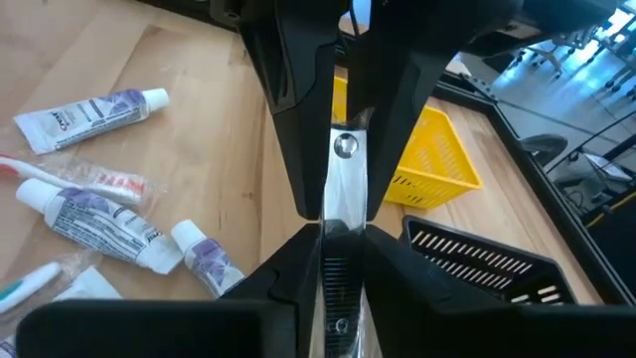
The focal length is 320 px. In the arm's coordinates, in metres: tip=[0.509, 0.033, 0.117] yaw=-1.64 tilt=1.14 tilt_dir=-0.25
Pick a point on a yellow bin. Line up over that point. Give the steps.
Yellow bin: pixel (433, 187)
Spot straight below the gripper: (346, 236)
Error right in the image ≈ 0.139 m
Error up in the image ≈ 0.138 m
Image right, in the arm's axes = (cos(yaw), sin(yaw)) = (cos(-1.64), sin(-1.64)) = (-0.069, -0.998)
Image up, in the arm's axes = (-sin(yaw), cos(yaw)) = (0.998, -0.069)
Move = error right × image right + error up × image up = 0.139 × (-0.069, -0.998) + 0.138 × (0.998, -0.069) = (0.128, -0.148) m
Goal = tip + move = (0.509, 0.033) + (0.128, -0.148) = (0.637, -0.115) m
Distance to move = √(0.128² + (-0.148)²) = 0.196 m
Already lined up (within 0.02 m)? 0.196 ≥ 0.02, so no
